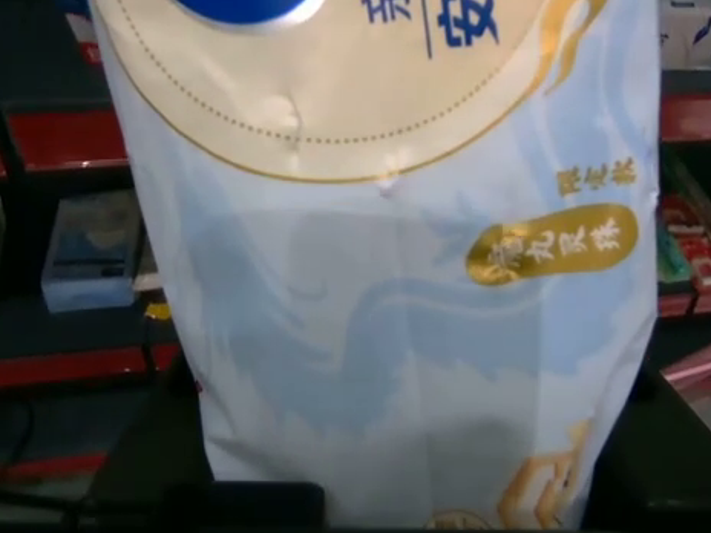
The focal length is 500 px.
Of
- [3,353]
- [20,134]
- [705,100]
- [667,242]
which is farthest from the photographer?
[667,242]

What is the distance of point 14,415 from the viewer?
1.016m

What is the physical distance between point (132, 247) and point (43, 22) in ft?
1.244

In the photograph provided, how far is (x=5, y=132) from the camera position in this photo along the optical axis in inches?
14.04

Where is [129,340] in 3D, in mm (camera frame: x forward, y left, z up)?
(716, 323, -107)

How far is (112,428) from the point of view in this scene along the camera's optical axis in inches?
40.82

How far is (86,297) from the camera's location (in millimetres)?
710

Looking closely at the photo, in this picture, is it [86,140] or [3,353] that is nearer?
[86,140]

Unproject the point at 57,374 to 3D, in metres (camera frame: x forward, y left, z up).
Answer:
(0.713, 0.425, -0.154)

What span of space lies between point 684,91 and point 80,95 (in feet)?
1.571

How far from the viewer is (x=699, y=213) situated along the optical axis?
0.902 metres

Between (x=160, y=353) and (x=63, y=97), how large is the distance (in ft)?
1.481

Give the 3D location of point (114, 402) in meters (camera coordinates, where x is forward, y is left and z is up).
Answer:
(1.061, 0.512, -0.288)

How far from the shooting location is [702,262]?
84.3cm

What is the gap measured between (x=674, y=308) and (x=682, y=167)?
0.308 m

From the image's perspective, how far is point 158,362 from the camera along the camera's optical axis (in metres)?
0.724

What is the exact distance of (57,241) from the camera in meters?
0.727

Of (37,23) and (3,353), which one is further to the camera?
(3,353)

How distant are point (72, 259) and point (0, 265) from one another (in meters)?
0.127

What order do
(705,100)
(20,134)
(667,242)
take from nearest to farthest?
(20,134), (705,100), (667,242)

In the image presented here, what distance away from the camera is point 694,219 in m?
0.892

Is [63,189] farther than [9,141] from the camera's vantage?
Yes

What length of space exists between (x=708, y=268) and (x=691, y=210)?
0.124m
